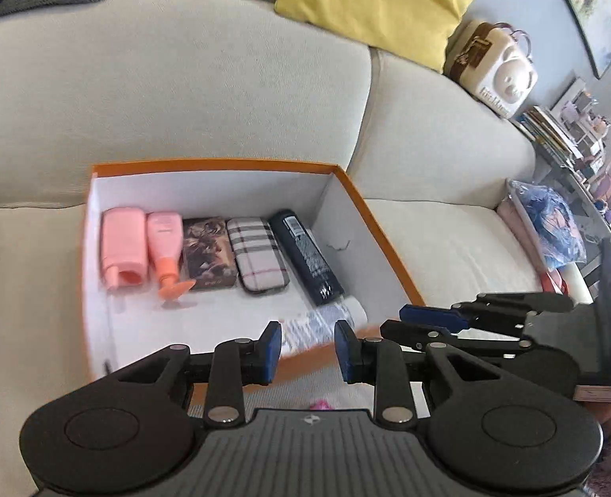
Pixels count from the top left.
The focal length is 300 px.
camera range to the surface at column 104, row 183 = 25 cm
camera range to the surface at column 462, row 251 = 57 cm
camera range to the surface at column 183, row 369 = 8 cm
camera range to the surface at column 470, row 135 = 62 cm
